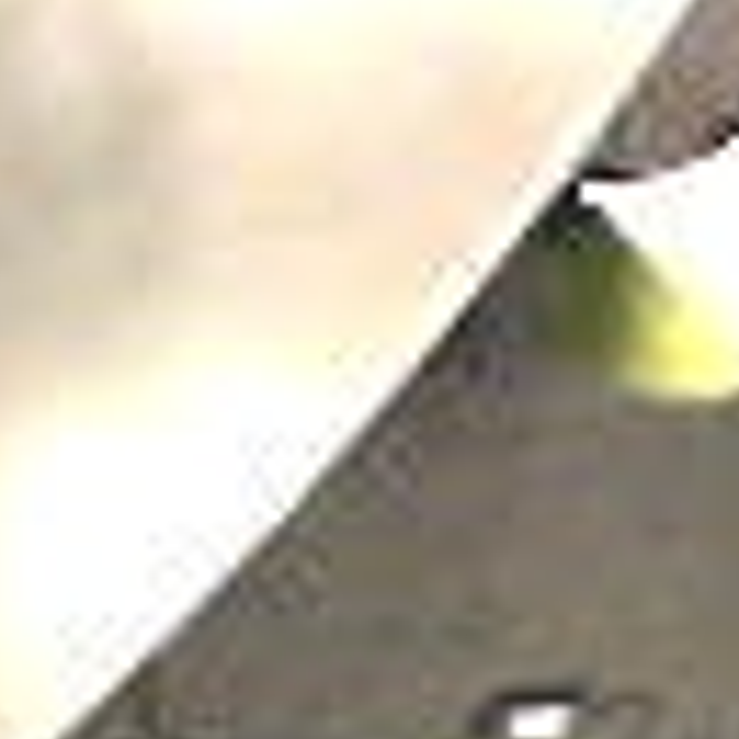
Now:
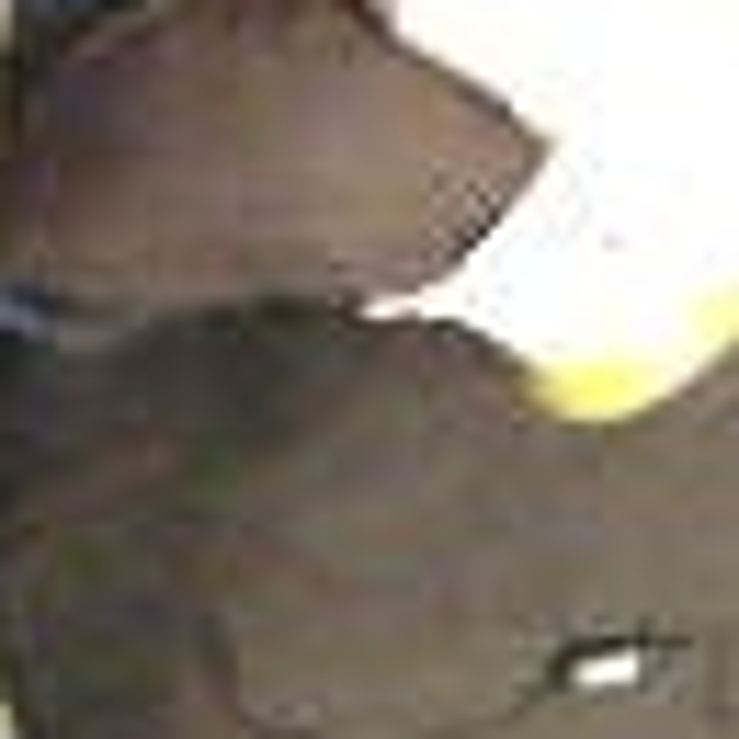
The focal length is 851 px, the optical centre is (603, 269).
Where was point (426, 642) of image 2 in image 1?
[364, 667]
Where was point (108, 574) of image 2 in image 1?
hidden
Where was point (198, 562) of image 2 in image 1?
hidden
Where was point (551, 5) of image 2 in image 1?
out of view
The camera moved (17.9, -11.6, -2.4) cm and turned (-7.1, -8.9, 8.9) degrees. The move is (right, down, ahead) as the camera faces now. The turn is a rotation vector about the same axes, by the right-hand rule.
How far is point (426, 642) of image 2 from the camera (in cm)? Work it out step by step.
Same point in image 1: (364, 667)
Lens distortion: too large to triangulate
Estimated depth ≈ 113.3 cm
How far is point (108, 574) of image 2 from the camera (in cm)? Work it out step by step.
Same point in image 1: hidden, so can't triangulate
Estimated depth ≈ 91.0 cm
